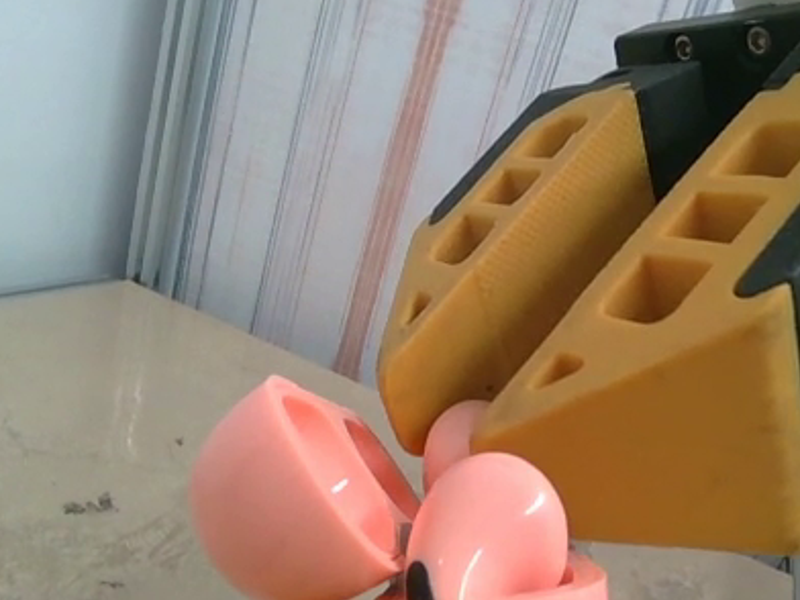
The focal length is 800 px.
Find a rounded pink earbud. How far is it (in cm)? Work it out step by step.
Location: (490, 533)
Endpoints: (411, 529), (566, 529)
Apparent span = 566 - 411 = 155 px
Physical span ≈ 1.4 cm
Depth = focal length · physical span / apparent span = 800 · 1.4 / 155 = 7.2 cm
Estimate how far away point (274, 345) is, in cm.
78.0
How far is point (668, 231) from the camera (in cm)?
9.7
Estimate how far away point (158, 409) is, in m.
0.599
